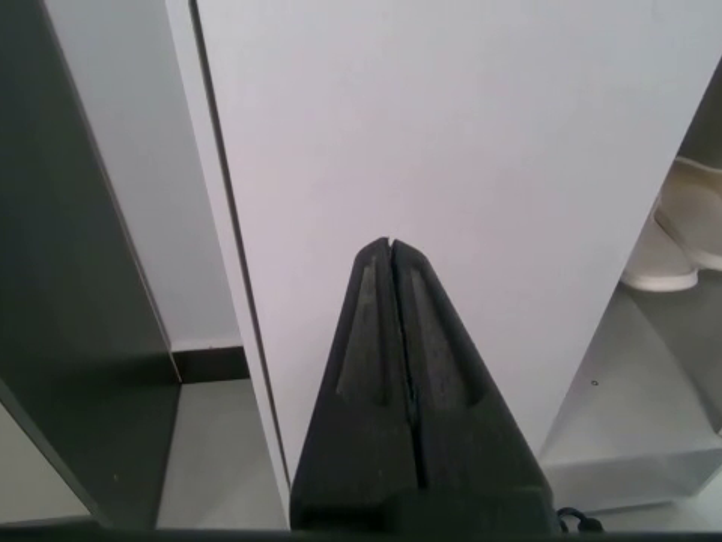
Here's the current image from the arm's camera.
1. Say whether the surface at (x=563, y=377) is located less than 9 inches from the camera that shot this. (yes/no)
No
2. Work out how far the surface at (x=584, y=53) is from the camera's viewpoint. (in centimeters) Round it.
Close to 22 centimeters.
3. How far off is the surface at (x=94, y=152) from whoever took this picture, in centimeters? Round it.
Estimated at 48 centimeters.
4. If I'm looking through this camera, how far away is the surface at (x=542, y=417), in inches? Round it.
Maybe 16 inches.
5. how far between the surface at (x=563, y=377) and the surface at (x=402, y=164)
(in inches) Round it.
Roughly 9 inches.
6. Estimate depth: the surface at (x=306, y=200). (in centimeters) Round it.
Around 25 centimeters.
